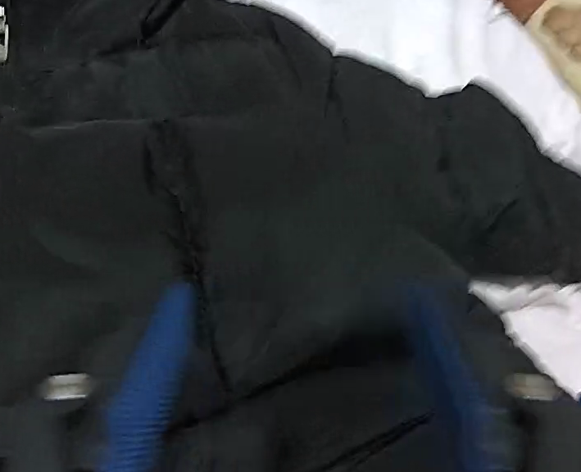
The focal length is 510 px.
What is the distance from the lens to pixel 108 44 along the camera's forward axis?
0.754 feet

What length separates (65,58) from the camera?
0.217 m

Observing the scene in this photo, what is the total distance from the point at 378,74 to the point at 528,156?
0.133 metres

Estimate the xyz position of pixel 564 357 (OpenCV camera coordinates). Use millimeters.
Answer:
(201, 98, 329)

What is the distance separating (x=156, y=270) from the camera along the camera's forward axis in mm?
179

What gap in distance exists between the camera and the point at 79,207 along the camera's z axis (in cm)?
17.3

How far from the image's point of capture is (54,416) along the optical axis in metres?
0.072

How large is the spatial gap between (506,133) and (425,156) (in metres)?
0.089

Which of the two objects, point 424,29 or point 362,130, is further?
point 424,29

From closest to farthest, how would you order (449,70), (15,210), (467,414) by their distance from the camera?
(467,414) → (15,210) → (449,70)

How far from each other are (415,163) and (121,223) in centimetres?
18.7

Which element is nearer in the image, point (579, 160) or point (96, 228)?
point (96, 228)

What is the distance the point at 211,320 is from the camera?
188 millimetres

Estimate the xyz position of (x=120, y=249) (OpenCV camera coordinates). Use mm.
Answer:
(-61, 6, 175)

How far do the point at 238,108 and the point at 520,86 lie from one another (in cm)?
41.8

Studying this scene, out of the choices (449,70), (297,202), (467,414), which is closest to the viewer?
(467,414)

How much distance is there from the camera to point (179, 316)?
0.356ft

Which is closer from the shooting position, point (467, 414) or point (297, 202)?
point (467, 414)

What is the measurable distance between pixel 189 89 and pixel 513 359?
203mm

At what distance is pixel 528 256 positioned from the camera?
318 millimetres

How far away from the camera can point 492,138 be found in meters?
0.340

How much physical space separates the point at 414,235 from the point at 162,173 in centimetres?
14.4

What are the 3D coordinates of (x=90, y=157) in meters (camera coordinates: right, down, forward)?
(-0.077, -0.028, 0.182)
